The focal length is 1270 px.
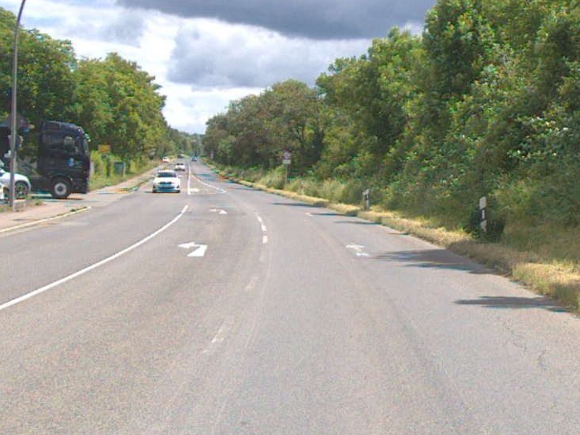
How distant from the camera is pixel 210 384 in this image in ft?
30.5

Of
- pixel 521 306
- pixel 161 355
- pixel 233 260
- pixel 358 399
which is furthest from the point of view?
pixel 233 260

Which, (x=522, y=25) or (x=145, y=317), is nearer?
(x=145, y=317)

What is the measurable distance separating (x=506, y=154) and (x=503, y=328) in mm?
20632

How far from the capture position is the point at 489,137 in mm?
34759

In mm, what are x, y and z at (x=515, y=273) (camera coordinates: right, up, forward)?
(3410, -803, 19069)

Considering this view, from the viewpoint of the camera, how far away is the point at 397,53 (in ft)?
216

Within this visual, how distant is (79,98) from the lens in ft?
259

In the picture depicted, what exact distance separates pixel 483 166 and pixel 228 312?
863 inches

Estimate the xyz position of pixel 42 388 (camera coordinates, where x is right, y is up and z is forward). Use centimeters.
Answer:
(-173, -114, 925)

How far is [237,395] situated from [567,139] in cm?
1957

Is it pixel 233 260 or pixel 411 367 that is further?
pixel 233 260

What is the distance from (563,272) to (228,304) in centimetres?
499

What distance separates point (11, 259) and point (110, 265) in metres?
2.39

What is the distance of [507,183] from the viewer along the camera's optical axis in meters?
30.9

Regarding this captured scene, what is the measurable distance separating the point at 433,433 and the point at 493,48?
145ft

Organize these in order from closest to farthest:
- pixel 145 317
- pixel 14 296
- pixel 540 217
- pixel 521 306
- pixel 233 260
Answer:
pixel 145 317, pixel 521 306, pixel 14 296, pixel 233 260, pixel 540 217

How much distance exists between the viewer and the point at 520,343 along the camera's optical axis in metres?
11.3

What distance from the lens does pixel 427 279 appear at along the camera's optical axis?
60.5 ft

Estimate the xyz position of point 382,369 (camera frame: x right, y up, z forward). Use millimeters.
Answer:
(714, -1113, 9819)

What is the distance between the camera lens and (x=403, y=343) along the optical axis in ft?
37.2

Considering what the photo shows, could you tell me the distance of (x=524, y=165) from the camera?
31.2 metres

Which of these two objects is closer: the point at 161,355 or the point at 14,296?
the point at 161,355
